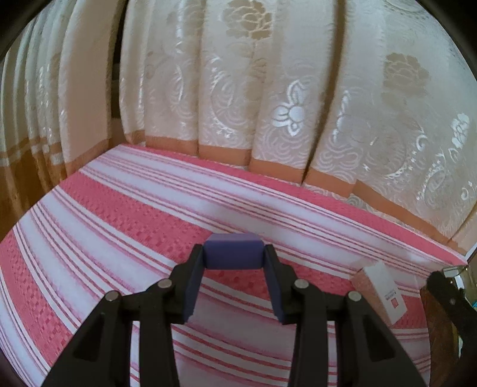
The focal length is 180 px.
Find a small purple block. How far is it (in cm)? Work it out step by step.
Position in the image: (226, 251)
Opposite edges: (203, 252), (263, 250)
Apparent size = √((263 - 203)² + (252 - 250)²) = 60 px
True size ≈ 3.8 cm
Distance = focal length · true size / apparent size = 180 · 3.8 / 60 = 11.4 cm
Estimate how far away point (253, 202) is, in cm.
24.3
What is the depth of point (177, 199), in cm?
22.5
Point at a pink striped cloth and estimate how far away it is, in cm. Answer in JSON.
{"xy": [116, 226], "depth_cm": 17.3}
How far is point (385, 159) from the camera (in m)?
0.224
